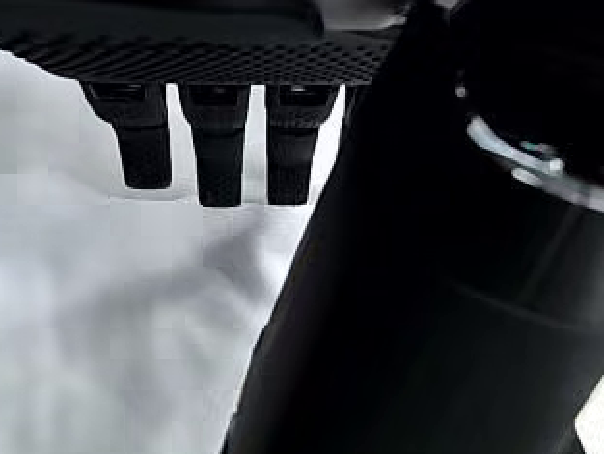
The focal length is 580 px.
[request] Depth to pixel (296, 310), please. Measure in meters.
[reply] That's 0.075 m.
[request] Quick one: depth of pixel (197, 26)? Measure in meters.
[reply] I'd estimate 0.066 m.
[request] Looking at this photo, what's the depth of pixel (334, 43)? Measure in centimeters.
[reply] 7.7 cm.
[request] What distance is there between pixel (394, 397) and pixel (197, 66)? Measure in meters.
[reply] Roughly 0.053 m.
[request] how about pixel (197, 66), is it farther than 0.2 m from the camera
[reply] no
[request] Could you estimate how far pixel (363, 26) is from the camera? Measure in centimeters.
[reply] It's 6.6 cm away.
